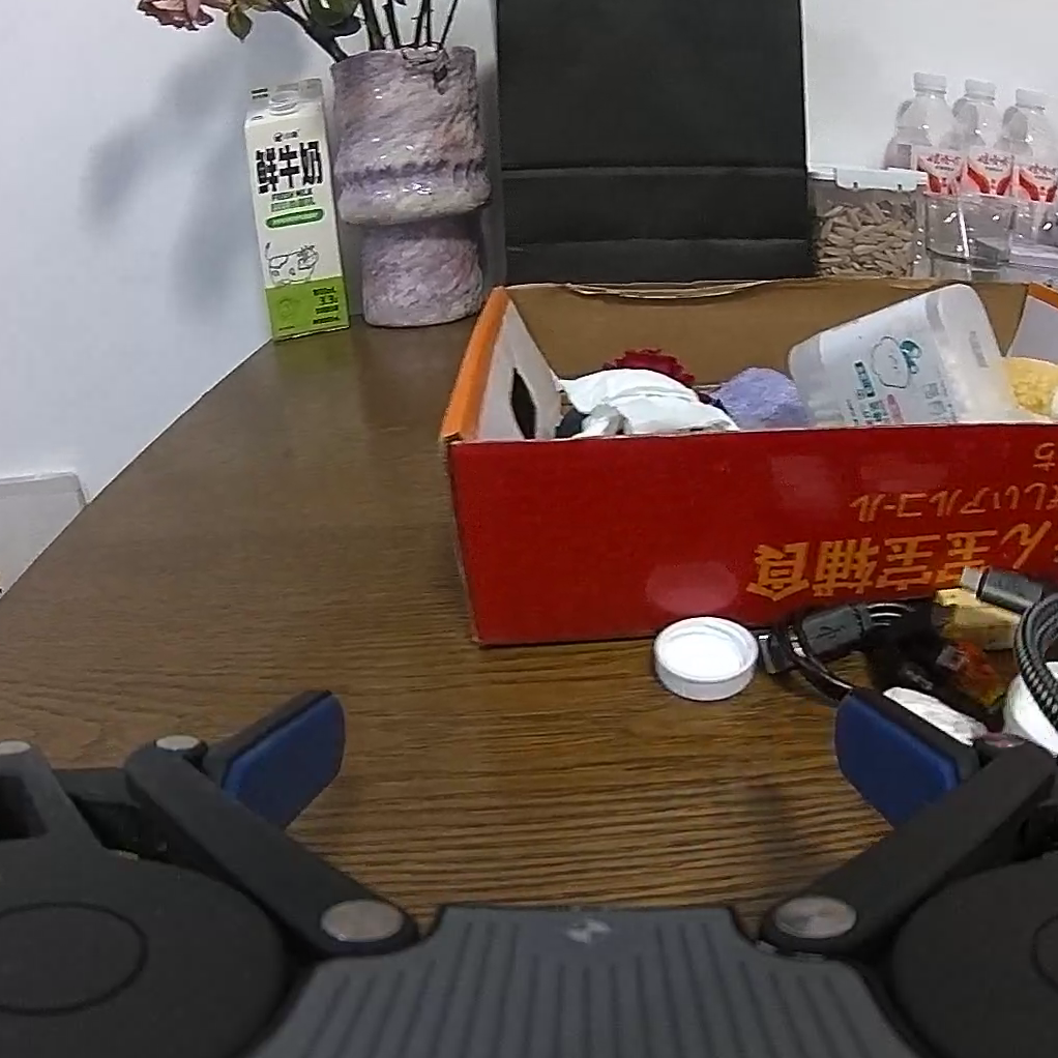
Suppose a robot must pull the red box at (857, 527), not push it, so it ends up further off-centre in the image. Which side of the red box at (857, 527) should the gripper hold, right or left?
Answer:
right
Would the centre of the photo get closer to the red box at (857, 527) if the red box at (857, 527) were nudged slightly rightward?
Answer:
no
